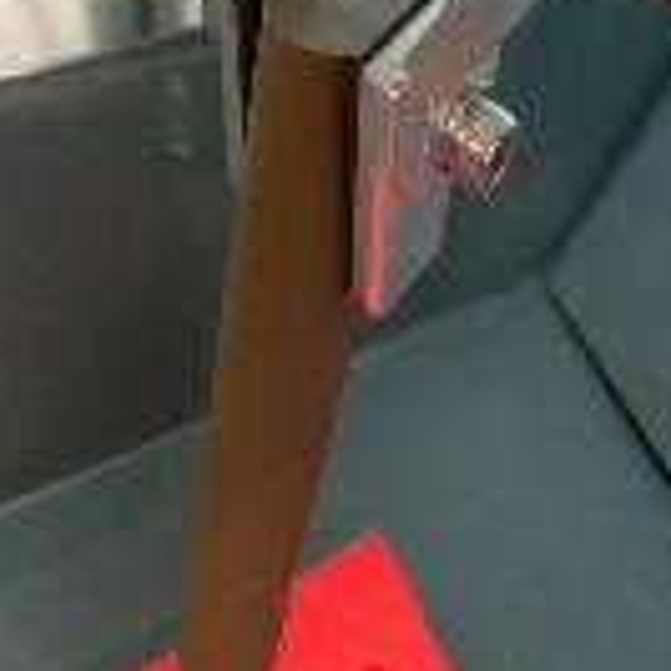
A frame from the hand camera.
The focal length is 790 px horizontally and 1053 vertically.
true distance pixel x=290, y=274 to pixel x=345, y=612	194 millimetres.
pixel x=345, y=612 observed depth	311 millimetres.
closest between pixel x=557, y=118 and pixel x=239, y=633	Pixel x=239, y=633.
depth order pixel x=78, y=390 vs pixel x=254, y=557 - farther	Pixel x=78, y=390.
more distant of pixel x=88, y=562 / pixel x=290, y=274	Pixel x=88, y=562.
